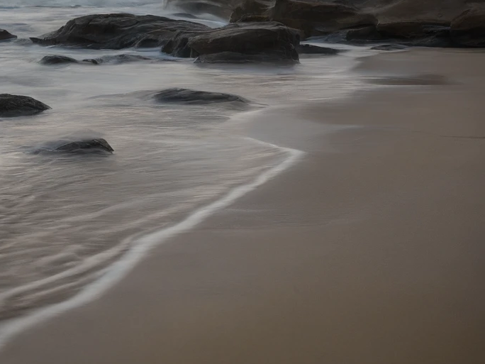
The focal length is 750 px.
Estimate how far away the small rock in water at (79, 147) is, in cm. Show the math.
Opposite edges: (34, 151), (113, 150)
Actual size ≈ 38.5 cm
Size in pixels = √((113 - 34)² + (151 - 150)²) = 79 px
Depth = focal length · actual size / size in pixels = 750 · 38.5 / 79 = 365.5 cm
